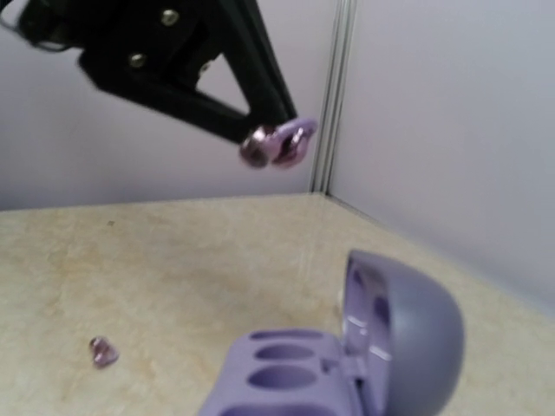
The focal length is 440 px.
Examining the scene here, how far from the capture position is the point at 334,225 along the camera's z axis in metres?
0.811

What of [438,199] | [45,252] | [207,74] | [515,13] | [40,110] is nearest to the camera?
[45,252]

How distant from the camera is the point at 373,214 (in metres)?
0.923

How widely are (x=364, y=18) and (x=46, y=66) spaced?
2.110 feet

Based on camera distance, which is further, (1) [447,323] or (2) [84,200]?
(2) [84,200]

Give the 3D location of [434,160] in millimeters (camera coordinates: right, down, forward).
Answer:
(294, -86, 774)

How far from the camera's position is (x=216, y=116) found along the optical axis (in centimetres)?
16.4

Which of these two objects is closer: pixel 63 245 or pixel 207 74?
pixel 63 245

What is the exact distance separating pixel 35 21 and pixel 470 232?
72.1 centimetres

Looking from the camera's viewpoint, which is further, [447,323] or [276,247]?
[276,247]

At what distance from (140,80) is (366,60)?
0.830 m

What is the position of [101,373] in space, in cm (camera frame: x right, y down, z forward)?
(-15.2, 14.7, 36.3)

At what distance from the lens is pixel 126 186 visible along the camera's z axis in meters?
0.819

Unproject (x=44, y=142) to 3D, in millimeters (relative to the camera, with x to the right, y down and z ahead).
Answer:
(-395, -114, 711)

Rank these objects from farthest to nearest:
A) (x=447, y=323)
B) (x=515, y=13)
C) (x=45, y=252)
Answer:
(x=515, y=13) → (x=45, y=252) → (x=447, y=323)

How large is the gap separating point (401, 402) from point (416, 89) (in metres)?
0.814

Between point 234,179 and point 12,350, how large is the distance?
62.8 cm

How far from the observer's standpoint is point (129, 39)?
15.9 cm

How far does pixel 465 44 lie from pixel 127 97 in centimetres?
69.9

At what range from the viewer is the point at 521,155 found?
2.057ft

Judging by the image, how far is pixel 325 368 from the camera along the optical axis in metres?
0.087

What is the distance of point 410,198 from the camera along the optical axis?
0.829 meters

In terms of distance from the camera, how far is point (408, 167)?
0.833 metres
